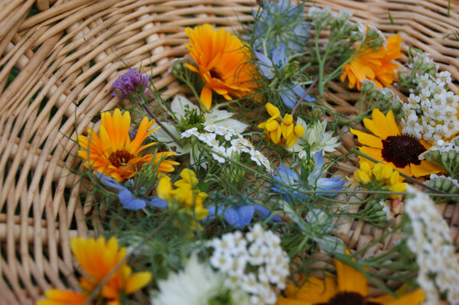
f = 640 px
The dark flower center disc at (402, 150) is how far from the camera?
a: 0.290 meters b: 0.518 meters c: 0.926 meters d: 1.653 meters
a
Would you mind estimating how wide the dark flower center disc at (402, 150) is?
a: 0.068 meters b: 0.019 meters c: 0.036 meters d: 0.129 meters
b
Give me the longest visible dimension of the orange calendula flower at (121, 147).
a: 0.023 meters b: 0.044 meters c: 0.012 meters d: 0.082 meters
b
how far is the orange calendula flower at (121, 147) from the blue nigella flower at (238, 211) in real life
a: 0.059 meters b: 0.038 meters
a
